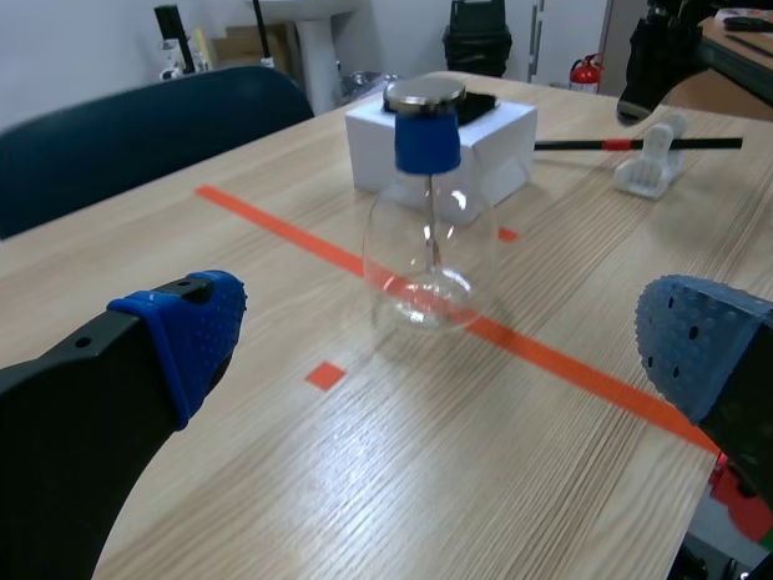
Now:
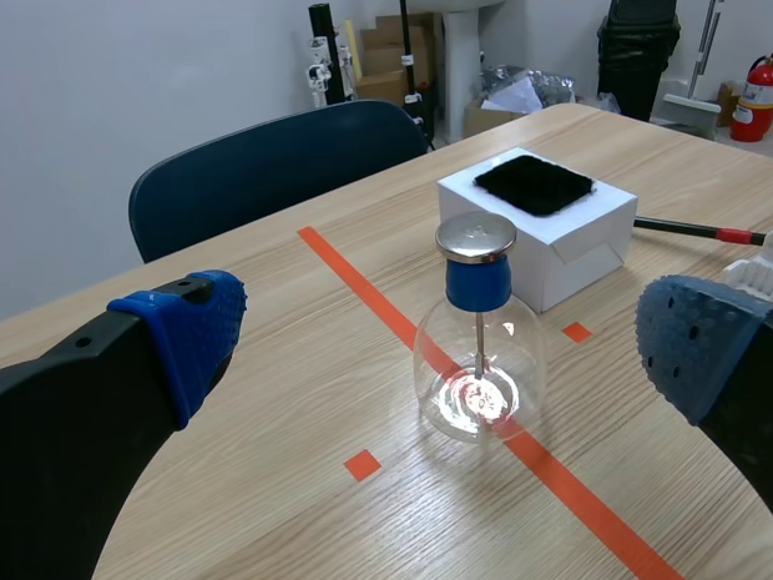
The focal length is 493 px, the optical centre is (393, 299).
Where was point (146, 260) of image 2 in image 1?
[2, 235]
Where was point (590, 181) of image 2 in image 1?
[492, 98]
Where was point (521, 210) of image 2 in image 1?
hidden
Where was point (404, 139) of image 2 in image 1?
[289, 101]
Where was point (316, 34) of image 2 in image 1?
[165, 36]
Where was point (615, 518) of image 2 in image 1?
[587, 368]
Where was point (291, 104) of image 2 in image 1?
hidden
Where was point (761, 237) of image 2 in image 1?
[639, 142]
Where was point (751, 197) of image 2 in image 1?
[616, 125]
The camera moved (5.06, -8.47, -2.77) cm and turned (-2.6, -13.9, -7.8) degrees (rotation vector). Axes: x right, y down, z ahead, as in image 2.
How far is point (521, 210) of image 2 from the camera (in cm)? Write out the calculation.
In image 1: hidden, so can't triangulate
Estimated depth ≈ 44.3 cm
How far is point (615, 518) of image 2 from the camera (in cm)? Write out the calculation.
In image 1: (587, 368)
Lens distortion: small
Corrected for the turn = (587, 368) rotated by (2.6, 13.9, 7.8) degrees = (729, 391)
Shift in y = 391 − 518 = -127 px
Pixels from centre = 391 − 299 = 92 px
Depth = (focal length × move down − pixels from centre × move ahead) / shift = (493 × (-8.47) − 92 × (-2.77)) / (-127) = (-4175.71 − (-254.84)) / (-127) = -3920.87 / (-127) = 30.9 cm
